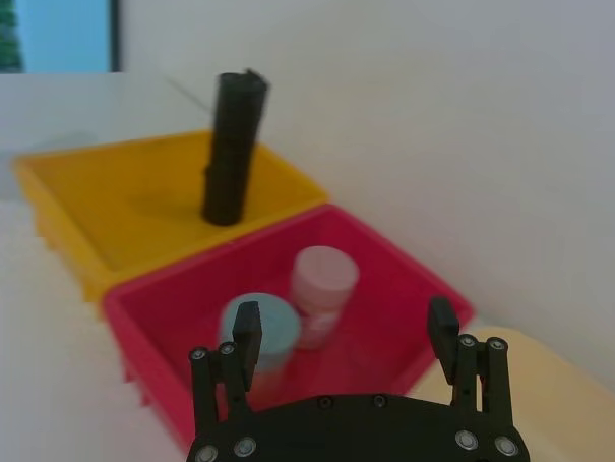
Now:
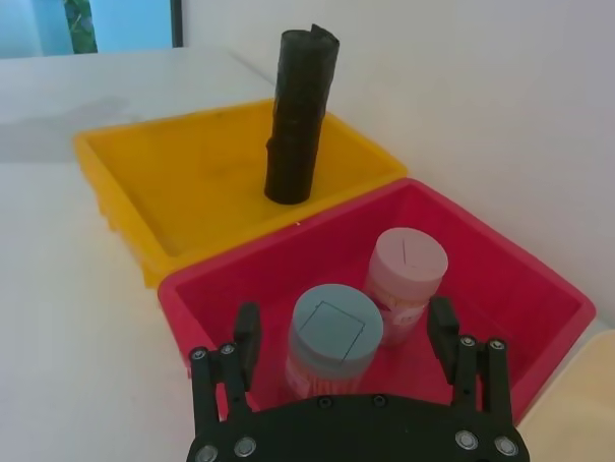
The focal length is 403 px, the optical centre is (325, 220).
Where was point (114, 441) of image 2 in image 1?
[53, 442]
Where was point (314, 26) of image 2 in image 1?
[248, 72]
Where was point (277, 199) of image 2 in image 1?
[211, 221]
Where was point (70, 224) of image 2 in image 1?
[4, 243]
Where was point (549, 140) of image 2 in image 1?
[444, 175]
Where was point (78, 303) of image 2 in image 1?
[15, 318]
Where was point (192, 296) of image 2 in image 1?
[133, 306]
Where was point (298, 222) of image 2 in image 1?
[230, 241]
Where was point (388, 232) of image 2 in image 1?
[308, 250]
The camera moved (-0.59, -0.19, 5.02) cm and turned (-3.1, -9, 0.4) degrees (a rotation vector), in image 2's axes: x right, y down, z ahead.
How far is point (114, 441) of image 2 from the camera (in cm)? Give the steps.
In image 1: (53, 442)
Lens distortion: small
Without the rotation = (53, 442) rotated by (3.1, 9, -0.4) degrees = (144, 399)
Disparity in y = 399 - 441 = -42 px
Pixels from centre = 399 - 220 = 179 px
Depth = (focal length * move down - pixels from centre * move ahead) / disparity = (403 * (-0.19) - 179 * 5.02) / (-42) = (-76.57 - 898.58) / (-42) = -975.15 / (-42) = 23.2 cm
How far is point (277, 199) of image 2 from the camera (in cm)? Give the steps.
In image 1: (211, 221)
Lens distortion: small
Without the rotation = (211, 221) rotated by (3.1, 9, -0.4) degrees = (277, 200)
Disparity in y = 200 - 199 = 1 px, too small to triangulate
Estimated depth ≈ 41.0 cm
